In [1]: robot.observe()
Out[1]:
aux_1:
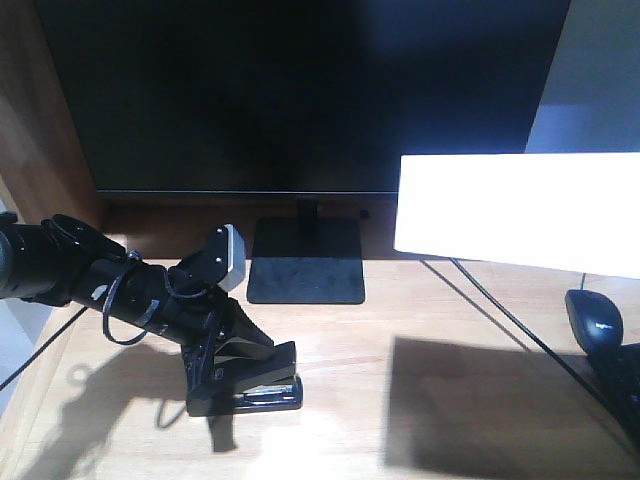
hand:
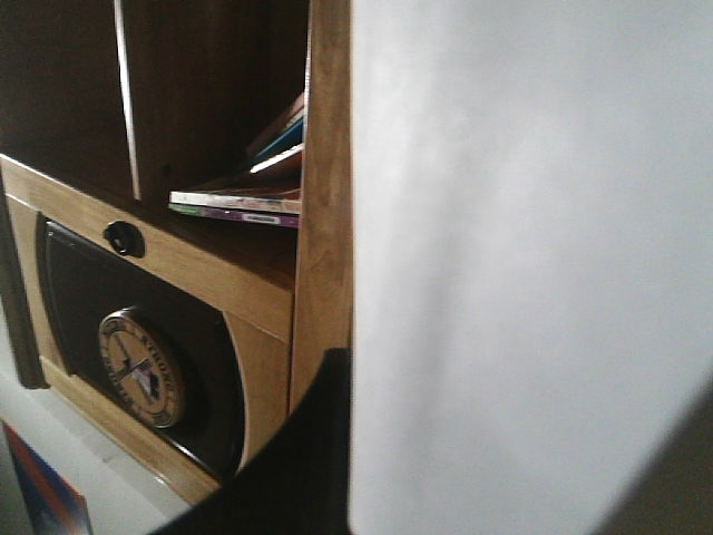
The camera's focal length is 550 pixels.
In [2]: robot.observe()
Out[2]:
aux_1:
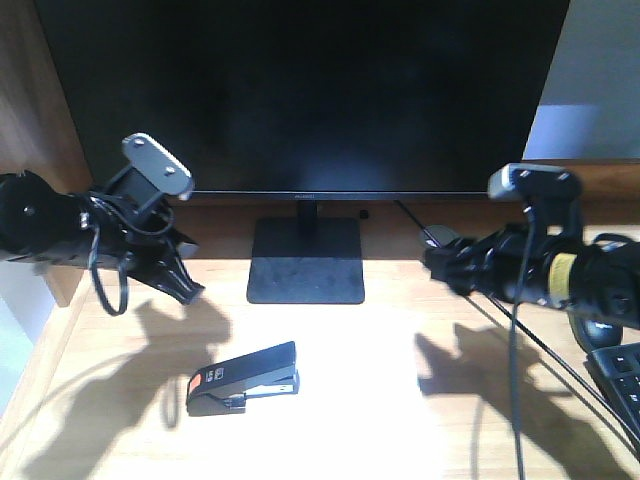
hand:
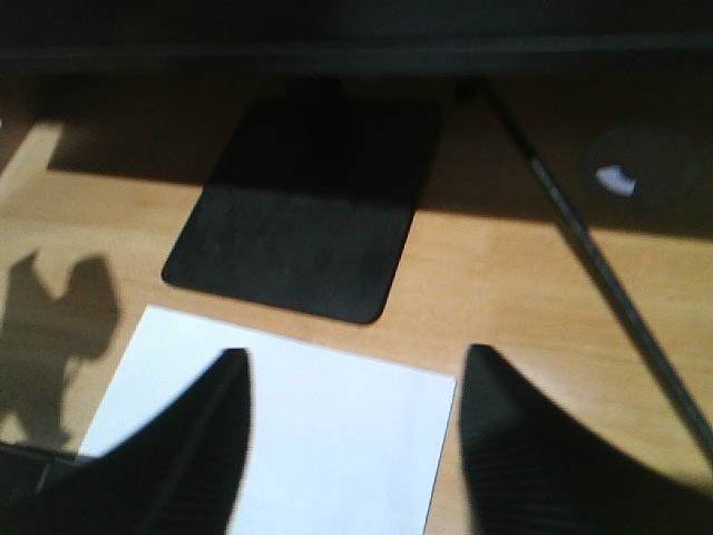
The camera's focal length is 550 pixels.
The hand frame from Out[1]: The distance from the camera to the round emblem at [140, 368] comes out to 65.3 cm.
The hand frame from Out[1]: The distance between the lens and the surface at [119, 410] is 75.1 cm.
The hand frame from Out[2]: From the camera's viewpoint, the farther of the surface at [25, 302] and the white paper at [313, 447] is the surface at [25, 302].
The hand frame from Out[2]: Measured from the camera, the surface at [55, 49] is 32.5 cm away.
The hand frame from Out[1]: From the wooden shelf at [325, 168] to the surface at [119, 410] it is 53.5 cm.
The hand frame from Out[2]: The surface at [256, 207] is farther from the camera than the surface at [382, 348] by 9.5 cm.
